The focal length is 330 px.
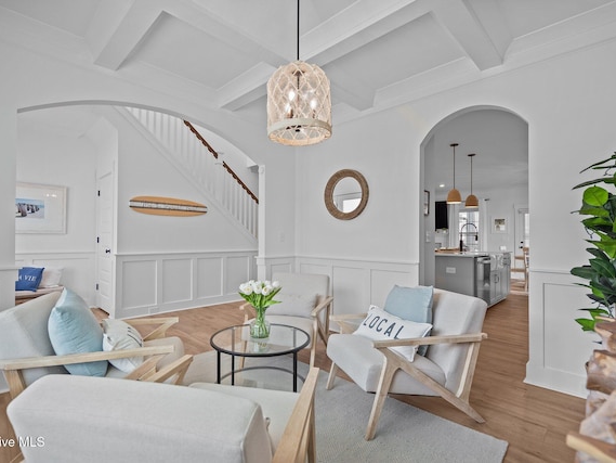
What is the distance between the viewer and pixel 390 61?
3130 millimetres

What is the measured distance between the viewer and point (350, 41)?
8.45 ft

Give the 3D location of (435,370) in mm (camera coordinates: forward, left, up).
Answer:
(2073, -793, -865)

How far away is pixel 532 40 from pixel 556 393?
2.80m

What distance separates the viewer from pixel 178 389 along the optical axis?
74 cm

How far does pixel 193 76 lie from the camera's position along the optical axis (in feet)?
11.0

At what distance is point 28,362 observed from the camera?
1511 mm

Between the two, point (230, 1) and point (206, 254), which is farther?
point (206, 254)

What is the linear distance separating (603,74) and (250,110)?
130 inches

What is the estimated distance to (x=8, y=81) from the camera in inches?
94.2

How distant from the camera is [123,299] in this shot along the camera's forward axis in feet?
14.8

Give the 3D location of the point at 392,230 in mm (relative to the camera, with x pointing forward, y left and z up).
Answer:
(3741, -951, 12)

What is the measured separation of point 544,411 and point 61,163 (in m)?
6.55

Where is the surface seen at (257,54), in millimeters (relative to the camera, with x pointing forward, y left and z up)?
(2742, 435, 1496)

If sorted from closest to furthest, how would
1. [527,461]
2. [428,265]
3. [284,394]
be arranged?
[284,394]
[527,461]
[428,265]

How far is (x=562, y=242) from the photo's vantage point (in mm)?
2659

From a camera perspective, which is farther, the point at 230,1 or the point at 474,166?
the point at 474,166

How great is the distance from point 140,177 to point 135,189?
0.19 m

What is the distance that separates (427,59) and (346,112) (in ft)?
3.93

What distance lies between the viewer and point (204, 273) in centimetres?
542

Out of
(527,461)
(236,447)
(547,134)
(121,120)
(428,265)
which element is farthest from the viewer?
(121,120)

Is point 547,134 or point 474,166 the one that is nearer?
point 547,134

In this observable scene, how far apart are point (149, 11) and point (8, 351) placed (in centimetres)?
225
